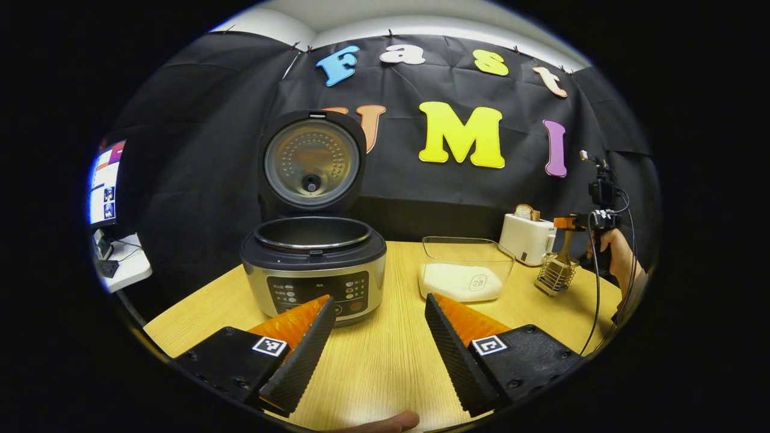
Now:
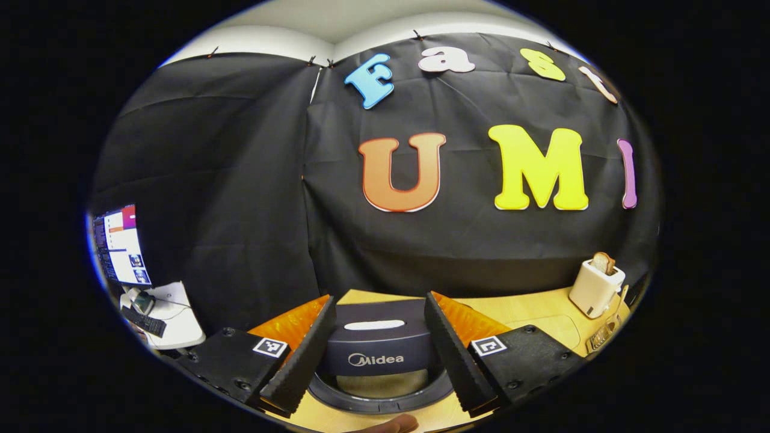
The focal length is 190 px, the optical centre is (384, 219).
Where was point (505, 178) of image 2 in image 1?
[428, 139]
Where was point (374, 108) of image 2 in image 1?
[334, 86]
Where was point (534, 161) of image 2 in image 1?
[454, 128]
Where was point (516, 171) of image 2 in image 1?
[438, 134]
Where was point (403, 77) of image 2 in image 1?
[364, 65]
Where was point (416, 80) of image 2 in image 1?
[374, 68]
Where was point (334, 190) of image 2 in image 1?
hidden
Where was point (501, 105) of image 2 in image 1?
[436, 89]
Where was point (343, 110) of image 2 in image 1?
[308, 86]
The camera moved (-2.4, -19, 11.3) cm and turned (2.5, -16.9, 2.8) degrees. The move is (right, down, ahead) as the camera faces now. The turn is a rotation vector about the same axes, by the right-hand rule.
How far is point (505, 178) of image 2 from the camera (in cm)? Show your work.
In image 1: (428, 139)
Lens distortion: too large to triangulate
Depth by eye ~ 46.4 cm
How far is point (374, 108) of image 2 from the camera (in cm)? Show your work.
In image 1: (334, 86)
Lens distortion: too large to triangulate
Depth by eye ~ 62.9 cm
